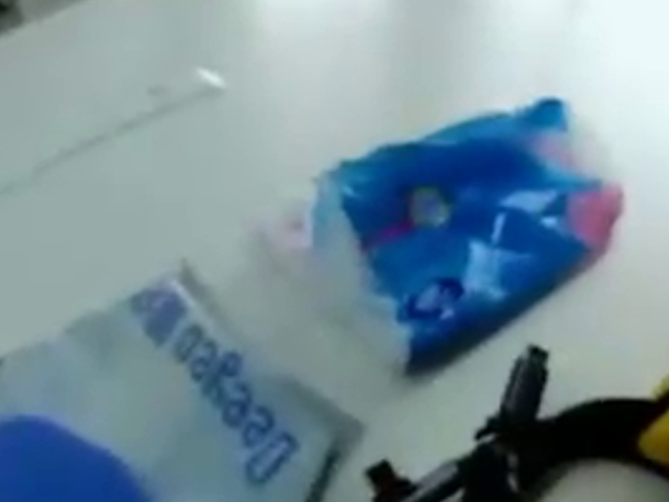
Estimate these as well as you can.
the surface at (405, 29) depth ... 18 inches
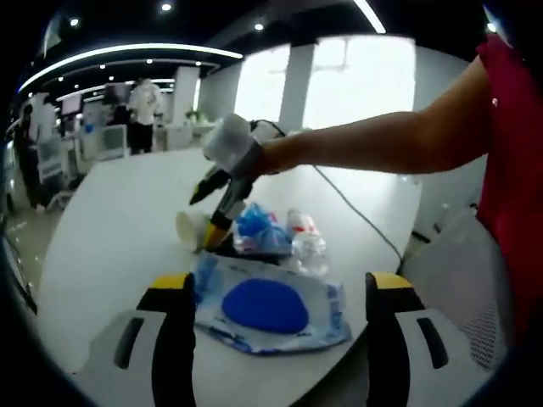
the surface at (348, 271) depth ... 12 inches
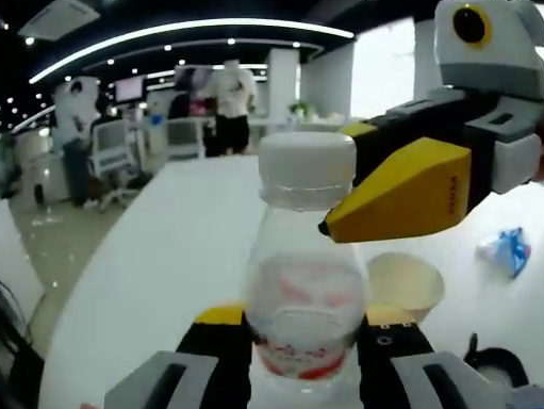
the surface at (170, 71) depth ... 184 inches
